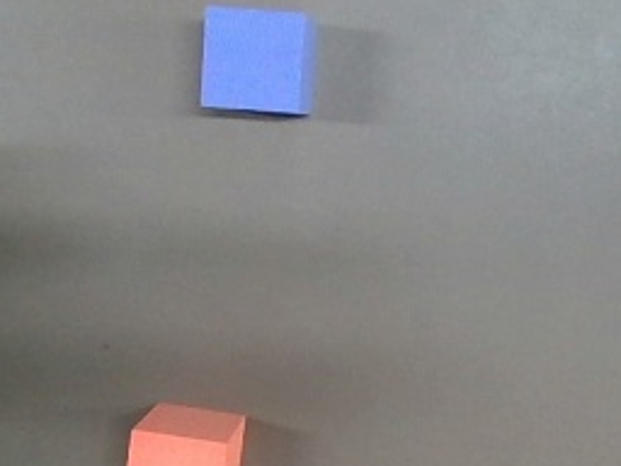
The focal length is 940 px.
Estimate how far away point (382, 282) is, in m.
0.638
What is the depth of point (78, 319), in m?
0.645
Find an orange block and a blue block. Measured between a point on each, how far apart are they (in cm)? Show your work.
Orange block: pixel (185, 450), depth ≈ 59.2 cm
Blue block: pixel (260, 54), depth ≈ 56.1 cm
Offset across the image ≈ 25.0 cm
Depth offset = 59.2 - 56.1 = 3.1 cm
Total distance = √(offset across the image² + depth offset²) = √(25.0² + 3.1²) = 25.2 cm
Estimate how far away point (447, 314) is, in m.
0.640
